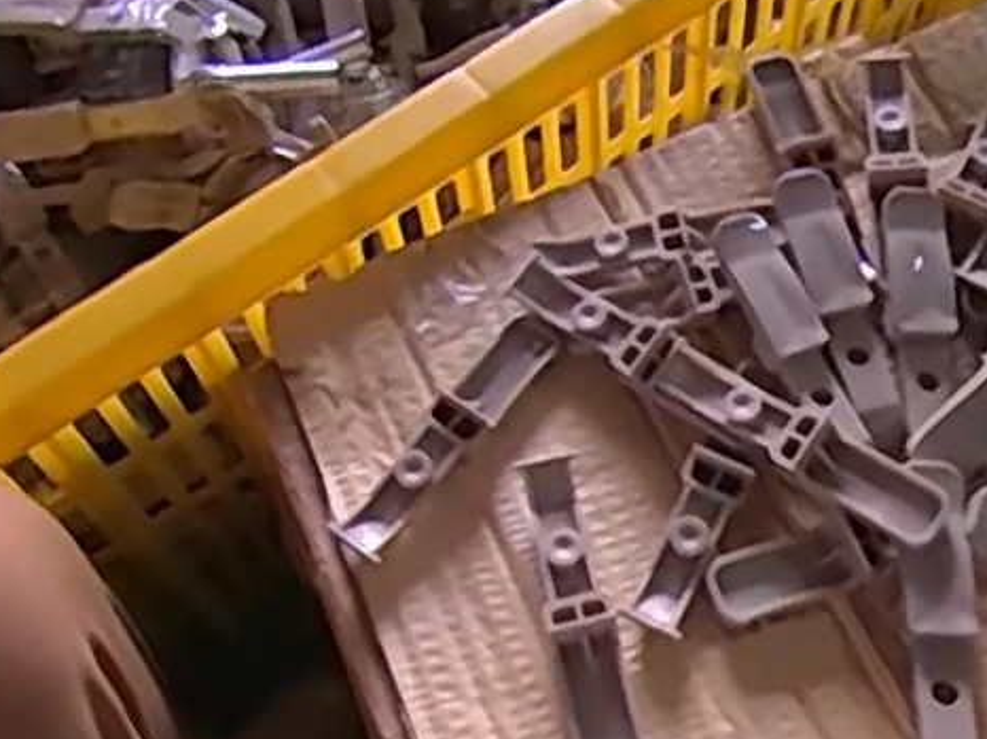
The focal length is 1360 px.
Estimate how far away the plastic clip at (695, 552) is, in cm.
41.8
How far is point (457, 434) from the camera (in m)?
0.436
